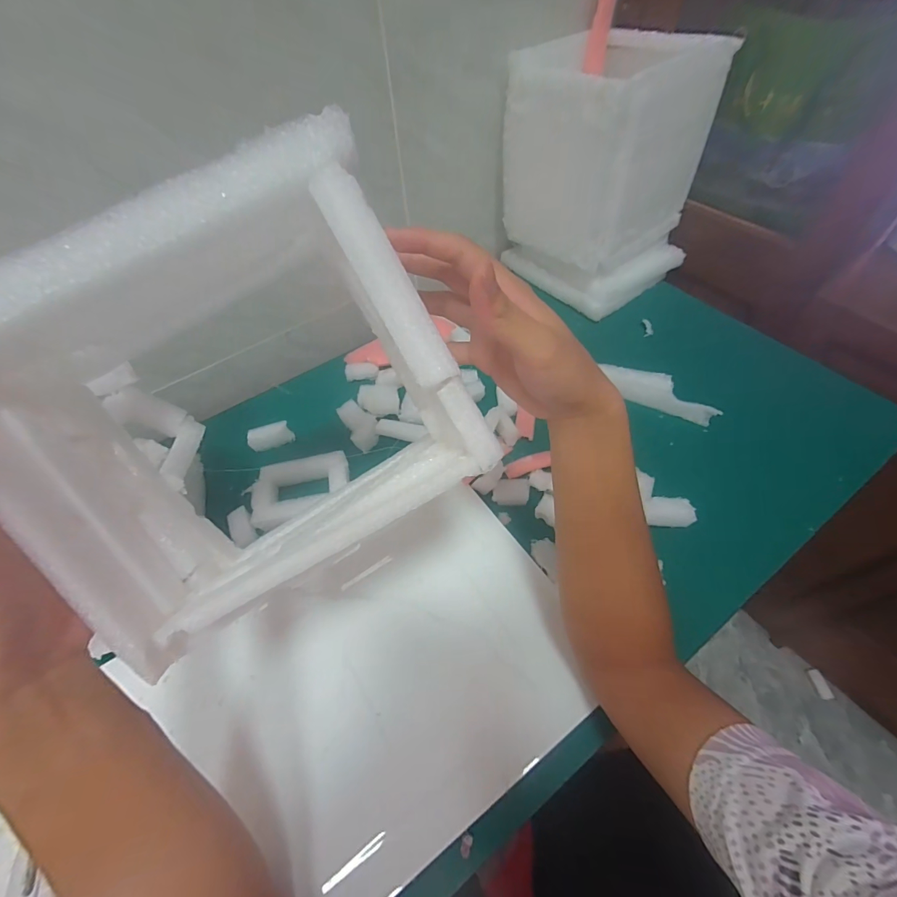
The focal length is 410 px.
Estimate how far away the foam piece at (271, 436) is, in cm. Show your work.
Opposite edges: (247, 444), (293, 431)
True span ≈ 6.4 cm
Span in the image = √((293 − 247)² + (444 − 431)²) = 48 px
Depth = focal length × true span ÷ span in the image = 410 × 6.4 ÷ 48 = 54.7 cm
